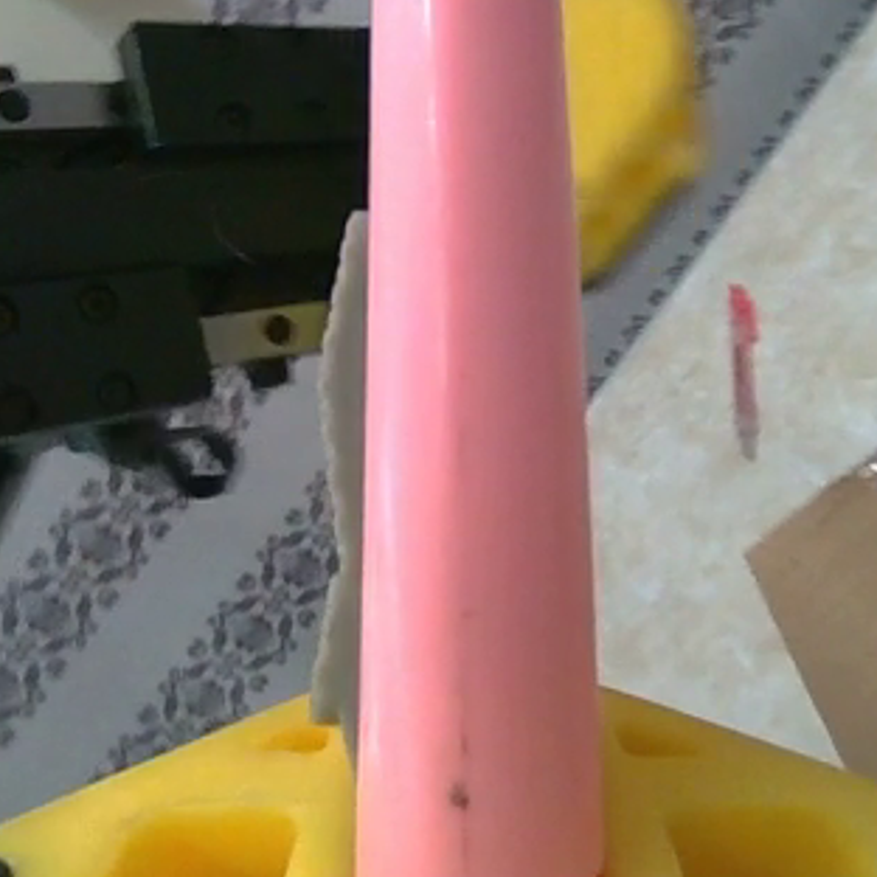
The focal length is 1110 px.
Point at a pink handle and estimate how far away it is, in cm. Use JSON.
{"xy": [479, 777], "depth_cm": 5.2}
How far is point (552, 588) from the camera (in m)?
0.055
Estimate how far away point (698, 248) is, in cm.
88.8
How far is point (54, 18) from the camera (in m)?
0.197
